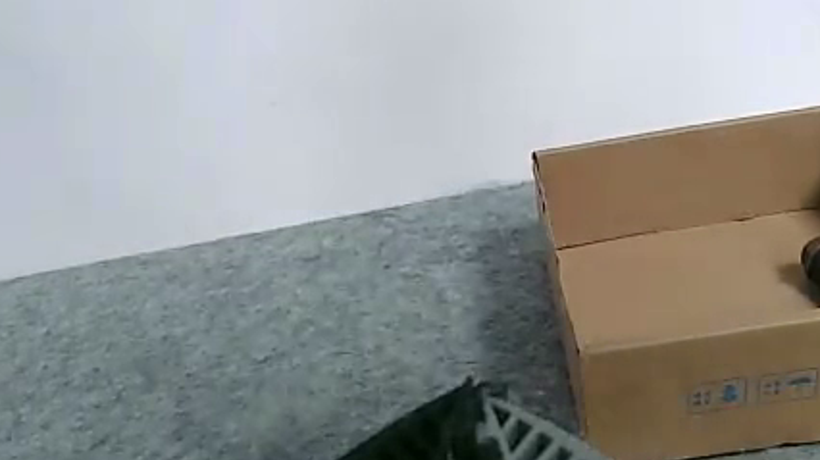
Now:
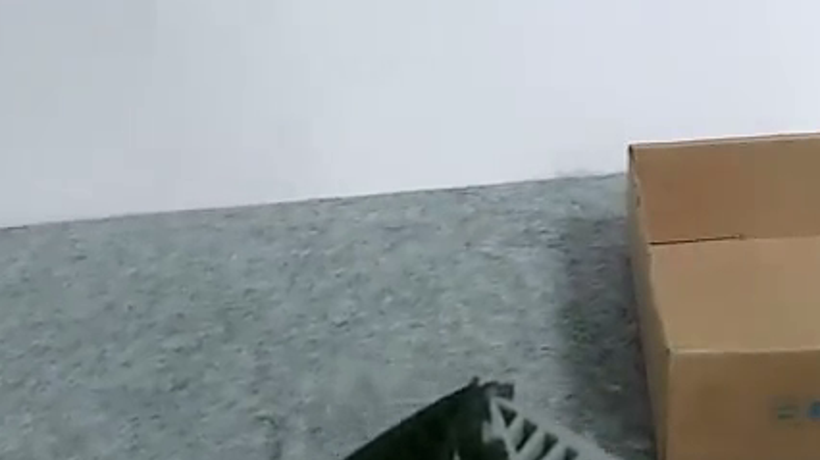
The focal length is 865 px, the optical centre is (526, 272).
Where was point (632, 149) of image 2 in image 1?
[536, 155]
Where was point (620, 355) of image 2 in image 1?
[544, 360]
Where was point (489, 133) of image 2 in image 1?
[399, 154]
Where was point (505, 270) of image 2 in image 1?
[425, 288]
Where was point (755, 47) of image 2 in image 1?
[650, 44]
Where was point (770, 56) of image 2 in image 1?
[666, 52]
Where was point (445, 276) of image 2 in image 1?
[366, 300]
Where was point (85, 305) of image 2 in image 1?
out of view
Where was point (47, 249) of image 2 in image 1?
out of view
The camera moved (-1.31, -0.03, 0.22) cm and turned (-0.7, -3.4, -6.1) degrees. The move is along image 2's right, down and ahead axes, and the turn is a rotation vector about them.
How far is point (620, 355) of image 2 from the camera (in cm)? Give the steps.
Match in image 1: (544, 360)
Lens distortion: small
With the camera's turn undone = (544, 360) rotated by (0.7, 3.4, 6.1) degrees = (586, 354)
Disparity in x = 586 - 620 = -34 px
Pixels from centre = 586 - 526 = 60 px
Depth = (focal length * move right - pixels from centre * move ahead) / disparity = (865 * (-1.31) - 60 * 0.22) / (-34) = (-1133.15 - 13.2) / (-34) = -1146.35 / (-34) = 33.7 cm
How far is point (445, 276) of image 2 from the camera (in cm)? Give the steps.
Match in image 1: (366, 300)
Lens distortion: small
With the camera's turn undone = (366, 300) rotated by (0.7, 3.4, 6.1) degrees = (417, 275)
Disparity in x = 417 - 445 = -28 px
Pixels from centre = 417 - 526 = -109 px
Depth = (focal length * move right - pixels from centre * move ahead) / disparity = (865 * (-1.31) - (-109) * 0.22) / (-28) = (-1133.15 - (-23.98)) / (-28) = -1109.17 / (-28) = 39.6 cm
